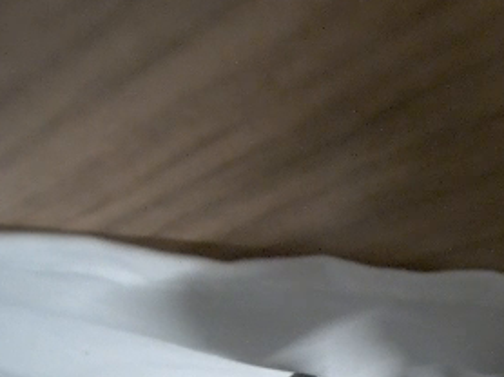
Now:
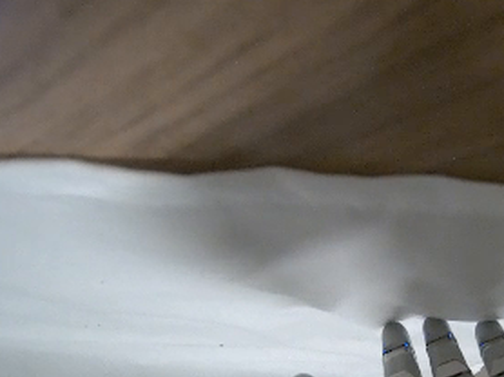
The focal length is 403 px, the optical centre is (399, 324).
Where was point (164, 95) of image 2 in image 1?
moved
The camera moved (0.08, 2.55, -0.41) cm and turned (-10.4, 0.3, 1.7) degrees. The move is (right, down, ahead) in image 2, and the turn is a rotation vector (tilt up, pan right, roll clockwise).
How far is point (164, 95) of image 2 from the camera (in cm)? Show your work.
Same point in image 1: it moved, so can't triangulate
Depth by eye ≈ 6.9 cm
